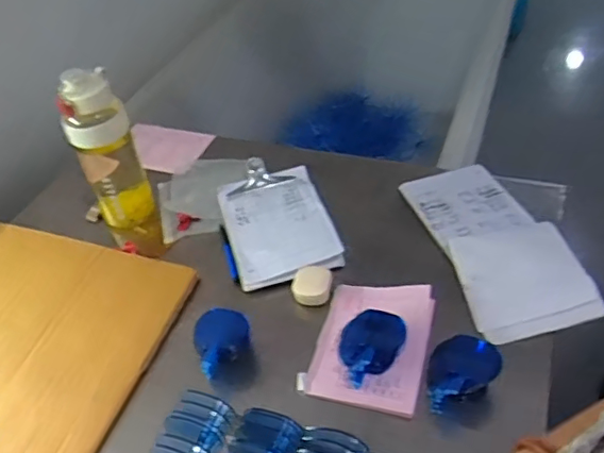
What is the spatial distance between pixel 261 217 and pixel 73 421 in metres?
0.381

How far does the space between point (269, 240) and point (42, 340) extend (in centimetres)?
33.2

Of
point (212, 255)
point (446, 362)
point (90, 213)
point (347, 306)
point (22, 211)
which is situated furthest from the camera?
point (22, 211)

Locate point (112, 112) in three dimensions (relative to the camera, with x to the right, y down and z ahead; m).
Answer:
(-0.275, -0.165, 0.863)

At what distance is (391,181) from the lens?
114.0 cm

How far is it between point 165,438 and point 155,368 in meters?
0.214

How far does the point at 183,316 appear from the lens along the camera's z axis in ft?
2.664

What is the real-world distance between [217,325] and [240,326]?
0.030m

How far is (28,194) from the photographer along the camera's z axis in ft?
3.799

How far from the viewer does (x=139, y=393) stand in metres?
0.753

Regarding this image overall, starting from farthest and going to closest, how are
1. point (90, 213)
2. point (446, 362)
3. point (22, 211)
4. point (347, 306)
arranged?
point (22, 211) → point (90, 213) → point (347, 306) → point (446, 362)

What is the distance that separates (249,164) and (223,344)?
0.342 meters

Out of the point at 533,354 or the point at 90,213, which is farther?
the point at 90,213

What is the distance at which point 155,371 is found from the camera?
2.529 ft

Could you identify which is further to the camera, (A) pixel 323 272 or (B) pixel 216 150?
(B) pixel 216 150

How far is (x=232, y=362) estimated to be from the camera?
75.8 centimetres

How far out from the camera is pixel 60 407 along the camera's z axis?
28.35 inches

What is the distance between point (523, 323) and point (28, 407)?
0.612 m

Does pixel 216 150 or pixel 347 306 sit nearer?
pixel 347 306

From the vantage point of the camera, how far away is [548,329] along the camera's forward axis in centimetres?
72.9

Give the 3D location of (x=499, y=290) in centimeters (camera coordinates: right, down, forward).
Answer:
(25.5, 8.3, 77.2)

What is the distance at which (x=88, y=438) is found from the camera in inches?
27.68

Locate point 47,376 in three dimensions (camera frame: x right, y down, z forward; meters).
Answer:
(-0.319, 0.188, 0.747)
